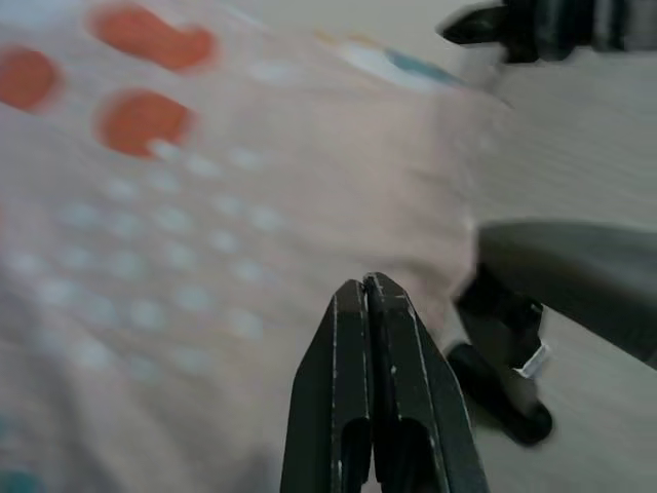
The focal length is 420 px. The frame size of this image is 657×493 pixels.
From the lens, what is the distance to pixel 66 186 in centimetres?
20.3

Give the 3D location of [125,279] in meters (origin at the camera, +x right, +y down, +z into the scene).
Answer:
(-0.092, 0.016, 0.184)

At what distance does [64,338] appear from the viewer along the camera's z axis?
167mm

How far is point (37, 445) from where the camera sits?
0.151m

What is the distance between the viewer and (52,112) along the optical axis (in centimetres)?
22.3

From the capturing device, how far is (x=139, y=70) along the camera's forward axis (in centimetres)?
24.8

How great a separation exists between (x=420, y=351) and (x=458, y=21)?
30.2 centimetres

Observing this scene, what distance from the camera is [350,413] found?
0.213ft

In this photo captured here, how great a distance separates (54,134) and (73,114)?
0.050 ft

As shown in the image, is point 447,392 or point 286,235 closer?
point 447,392

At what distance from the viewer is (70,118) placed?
22.2cm

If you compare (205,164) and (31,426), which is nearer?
(31,426)

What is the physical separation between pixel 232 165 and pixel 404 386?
17.5cm

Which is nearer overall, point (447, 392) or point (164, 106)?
point (447, 392)

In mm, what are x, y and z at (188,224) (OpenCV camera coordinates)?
(-69, -9, 200)

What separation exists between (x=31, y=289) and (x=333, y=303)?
6.02 inches

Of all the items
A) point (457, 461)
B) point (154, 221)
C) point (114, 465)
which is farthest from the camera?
point (154, 221)

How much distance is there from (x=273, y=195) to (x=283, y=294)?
54 mm

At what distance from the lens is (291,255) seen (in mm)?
195

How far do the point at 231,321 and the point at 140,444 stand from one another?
0.055 meters

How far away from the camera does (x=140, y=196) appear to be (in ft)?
0.672

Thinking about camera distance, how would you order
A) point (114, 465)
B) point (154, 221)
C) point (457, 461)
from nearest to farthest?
point (457, 461)
point (114, 465)
point (154, 221)

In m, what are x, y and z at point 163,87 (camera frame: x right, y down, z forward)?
(-0.098, -0.091, 0.242)
